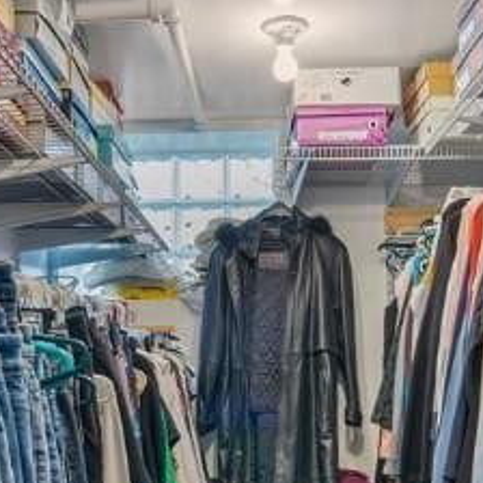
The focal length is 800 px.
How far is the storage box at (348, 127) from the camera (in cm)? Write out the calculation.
Edges: (291, 127), (391, 127)
Actual size ≈ 34.0 cm
Apparent size = 391 − 291 = 100 px
Depth = focal length × actual size ÷ apparent size = 800 × 34.0 ÷ 100 = 272.0 cm
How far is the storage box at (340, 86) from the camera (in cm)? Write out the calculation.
Edges: (292, 90), (400, 87)
Actual size ≈ 37.4 cm
Apparent size = √((400 − 292)² + (90 − 87)²) = 108 px
Depth = focal length × actual size ÷ apparent size = 800 × 37.4 ÷ 108 = 277.0 cm
